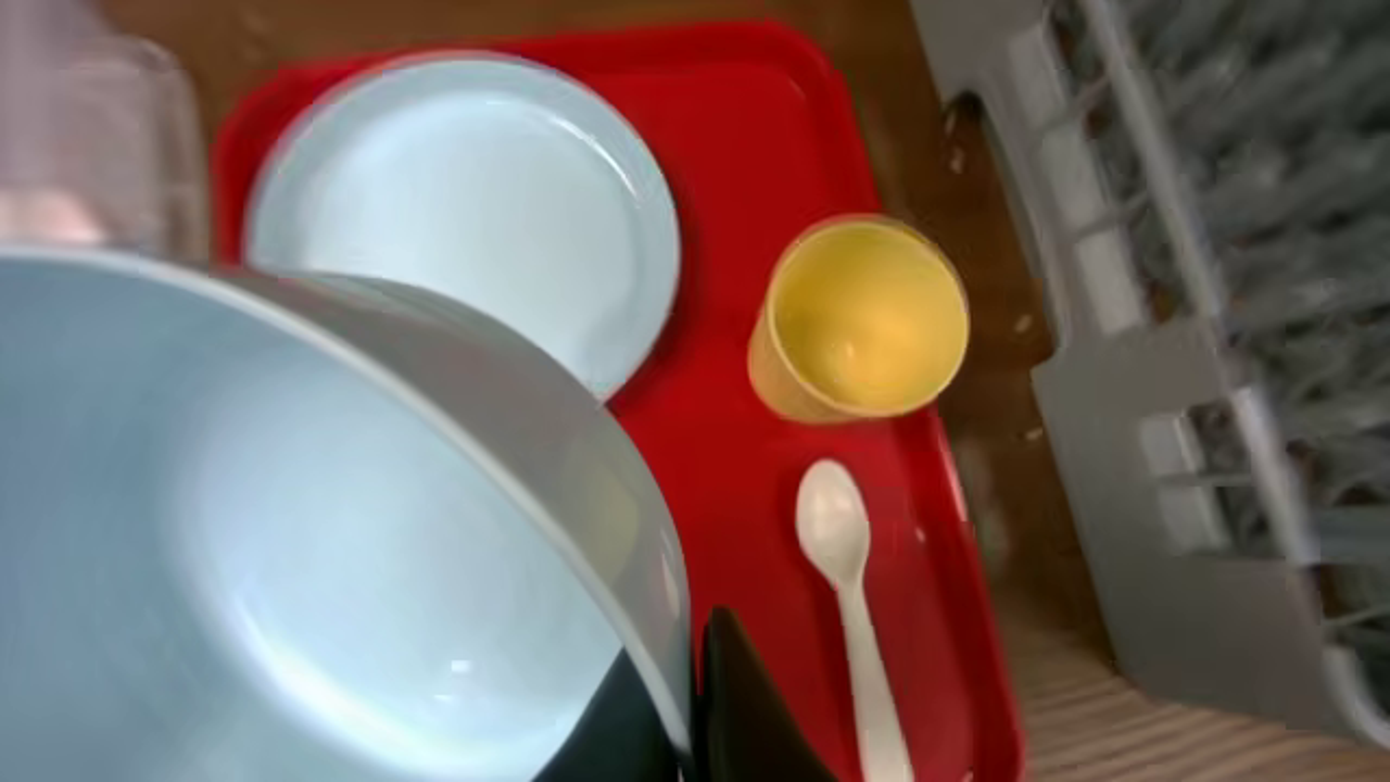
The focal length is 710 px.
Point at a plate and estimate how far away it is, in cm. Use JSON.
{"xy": [465, 183], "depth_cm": 33.4}
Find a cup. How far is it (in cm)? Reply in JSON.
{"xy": [861, 335], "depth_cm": 30.5}
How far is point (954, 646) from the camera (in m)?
0.33
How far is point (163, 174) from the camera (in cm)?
31.2
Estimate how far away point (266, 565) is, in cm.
13.1
